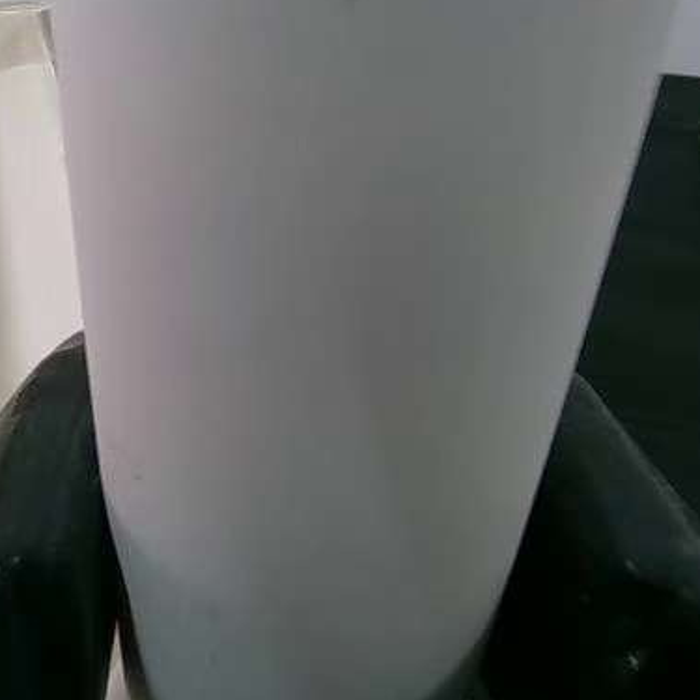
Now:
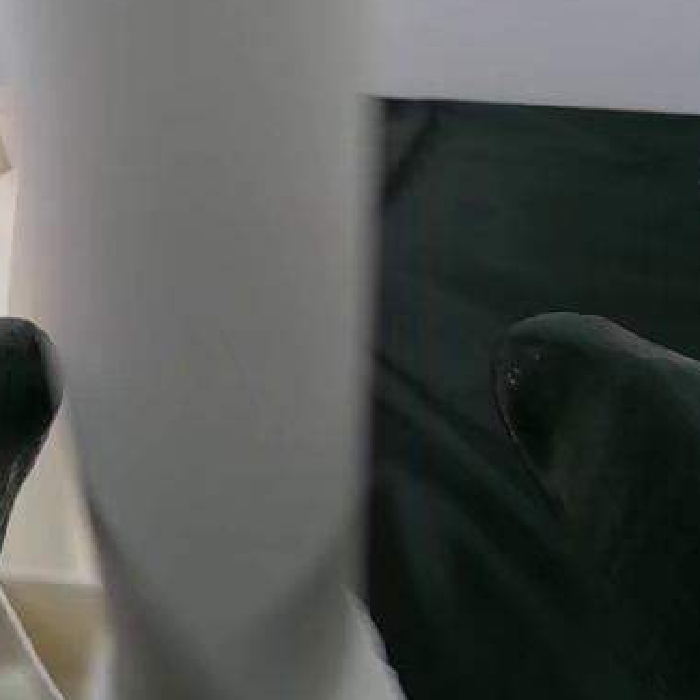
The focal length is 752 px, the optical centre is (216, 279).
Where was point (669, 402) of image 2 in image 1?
on the gripper
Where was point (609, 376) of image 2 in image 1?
on the gripper
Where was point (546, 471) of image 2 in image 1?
on the gripper
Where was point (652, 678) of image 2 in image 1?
on the gripper
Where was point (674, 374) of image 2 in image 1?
on the gripper
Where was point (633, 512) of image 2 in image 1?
on the gripper
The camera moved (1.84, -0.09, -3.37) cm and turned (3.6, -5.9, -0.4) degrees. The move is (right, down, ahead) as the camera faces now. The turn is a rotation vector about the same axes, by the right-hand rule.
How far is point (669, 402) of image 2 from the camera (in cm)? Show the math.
In image 1: it moves with the camera, so can't triangulate
Depth by eye ≈ 7.1 cm
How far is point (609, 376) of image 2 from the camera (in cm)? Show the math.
In image 1: it moves with the camera, so can't triangulate
Depth by eye ≈ 7.9 cm
